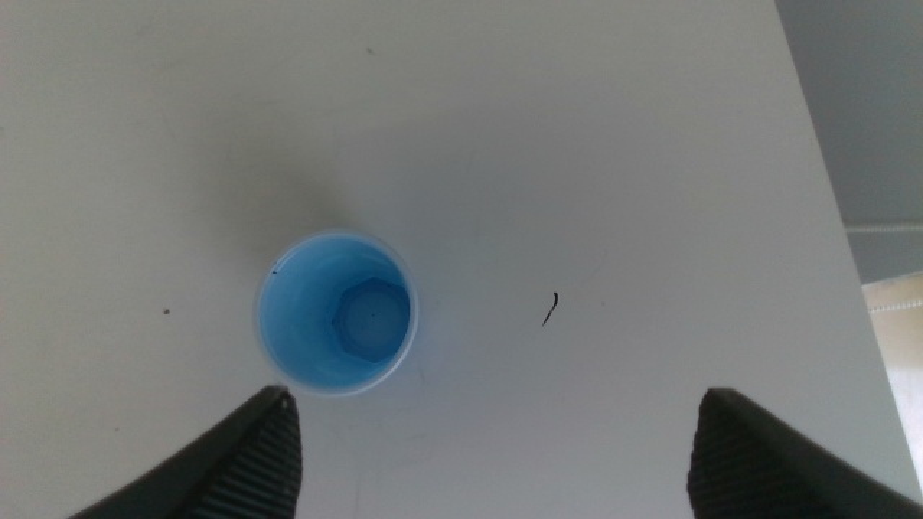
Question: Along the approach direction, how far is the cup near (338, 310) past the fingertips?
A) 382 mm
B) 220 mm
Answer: B

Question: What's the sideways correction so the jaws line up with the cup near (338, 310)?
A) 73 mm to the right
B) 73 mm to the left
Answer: B

